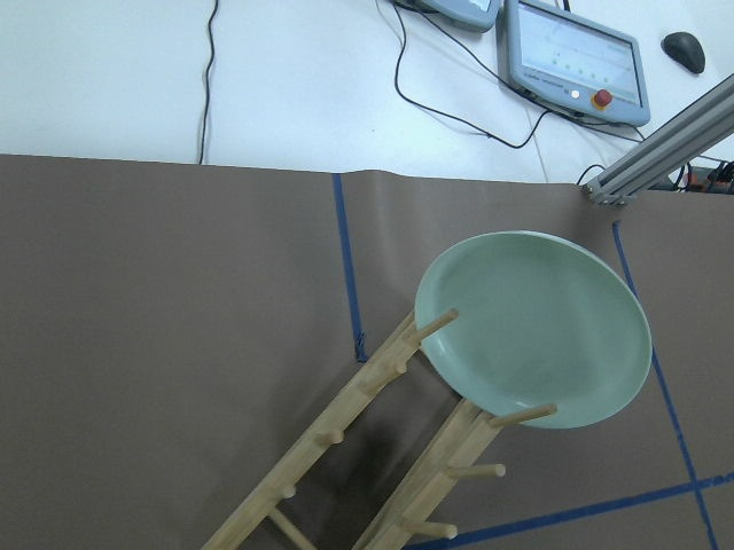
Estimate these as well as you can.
[request] How far back from the lens is pixel [604, 466]? Tell me briefly.
[reply] 23.5 in or so.
[request] Let me check the distance from pixel [571, 146] to the aluminium post @ [666, 150]. Tell me briefly.
[reply] Approximately 12.2 in.
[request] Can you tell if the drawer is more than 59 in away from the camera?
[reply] The camera can't see the drawer from here.
